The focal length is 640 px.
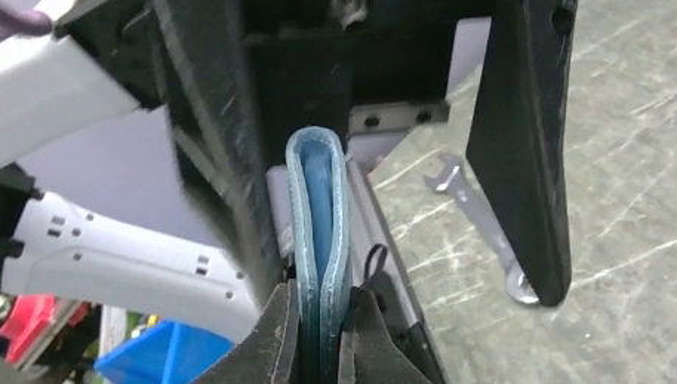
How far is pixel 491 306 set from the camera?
1.780 ft

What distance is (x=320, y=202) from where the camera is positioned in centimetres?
13.2

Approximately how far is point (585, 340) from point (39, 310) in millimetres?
1337

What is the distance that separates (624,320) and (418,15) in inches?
13.25

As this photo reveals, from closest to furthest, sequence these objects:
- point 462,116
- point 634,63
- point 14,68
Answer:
point 14,68 → point 634,63 → point 462,116

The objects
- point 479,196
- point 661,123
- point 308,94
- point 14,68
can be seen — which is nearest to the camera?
point 308,94

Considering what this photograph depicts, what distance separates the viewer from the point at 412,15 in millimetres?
202

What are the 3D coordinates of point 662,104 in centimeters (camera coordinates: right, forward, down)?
(26.2, 51.3, -7.0)

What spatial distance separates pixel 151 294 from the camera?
466 millimetres

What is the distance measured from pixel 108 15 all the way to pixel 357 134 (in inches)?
4.99

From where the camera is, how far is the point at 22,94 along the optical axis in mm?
322

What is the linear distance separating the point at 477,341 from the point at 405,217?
0.618ft

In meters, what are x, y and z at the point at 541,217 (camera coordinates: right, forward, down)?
(0.057, 0.180, 0.007)

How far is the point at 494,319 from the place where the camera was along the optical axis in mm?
534

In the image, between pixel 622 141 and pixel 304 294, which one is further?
pixel 622 141

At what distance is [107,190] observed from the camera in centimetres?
77.3

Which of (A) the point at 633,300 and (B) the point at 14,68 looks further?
(A) the point at 633,300

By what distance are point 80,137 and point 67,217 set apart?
30.1 centimetres

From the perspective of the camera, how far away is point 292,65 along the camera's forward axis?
20.6cm

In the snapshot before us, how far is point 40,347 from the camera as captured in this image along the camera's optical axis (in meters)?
1.49

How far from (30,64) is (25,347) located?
1.37 m

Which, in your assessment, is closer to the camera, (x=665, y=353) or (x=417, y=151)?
(x=665, y=353)

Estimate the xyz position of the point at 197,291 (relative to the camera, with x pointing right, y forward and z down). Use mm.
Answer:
(-102, 470, 73)
